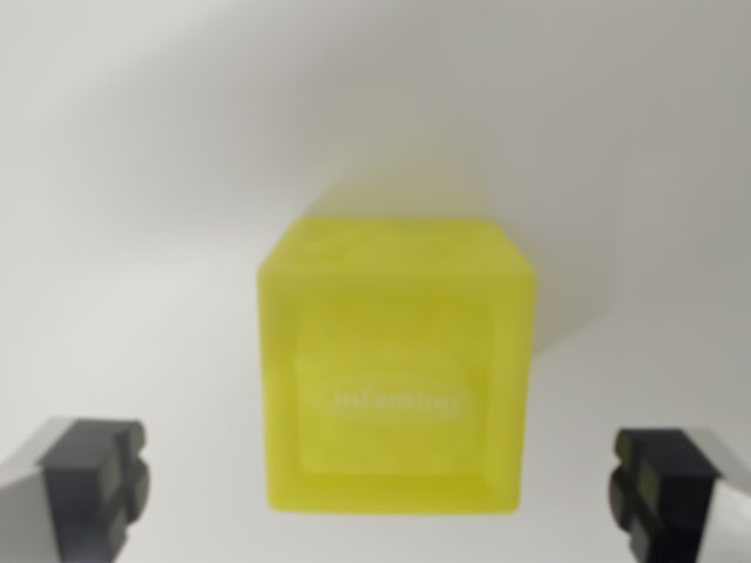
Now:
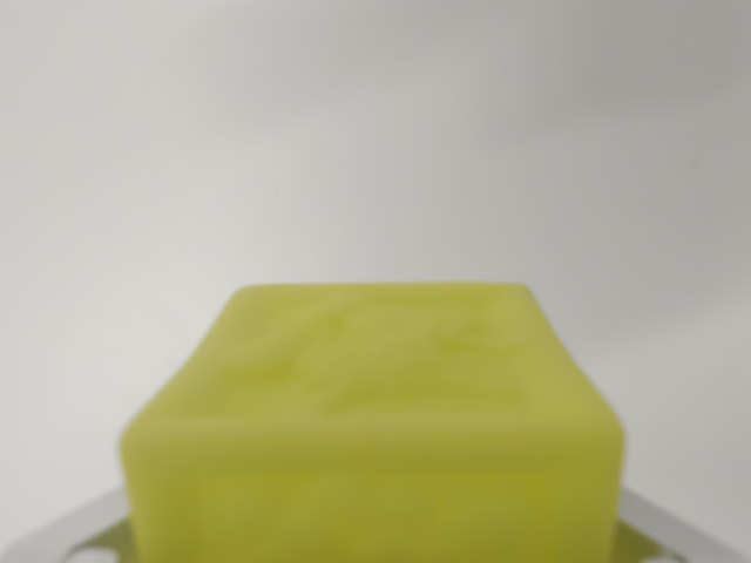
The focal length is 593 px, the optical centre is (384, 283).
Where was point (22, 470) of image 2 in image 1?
out of view
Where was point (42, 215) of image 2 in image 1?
out of view
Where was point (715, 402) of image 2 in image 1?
out of view
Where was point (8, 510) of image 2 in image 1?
out of view
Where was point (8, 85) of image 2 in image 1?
out of view
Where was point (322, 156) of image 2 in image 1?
[284, 176]
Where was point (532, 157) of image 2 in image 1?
[625, 182]
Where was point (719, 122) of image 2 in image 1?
out of view
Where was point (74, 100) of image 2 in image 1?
out of view
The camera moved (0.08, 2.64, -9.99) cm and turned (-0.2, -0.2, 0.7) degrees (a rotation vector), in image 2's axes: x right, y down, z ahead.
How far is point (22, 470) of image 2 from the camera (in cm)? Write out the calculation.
In image 1: out of view, so can't triangulate
Depth by eye: about 30.5 cm
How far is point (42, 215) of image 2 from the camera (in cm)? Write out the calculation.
In image 1: out of view, so can't triangulate
Depth by eye: about 26.6 cm
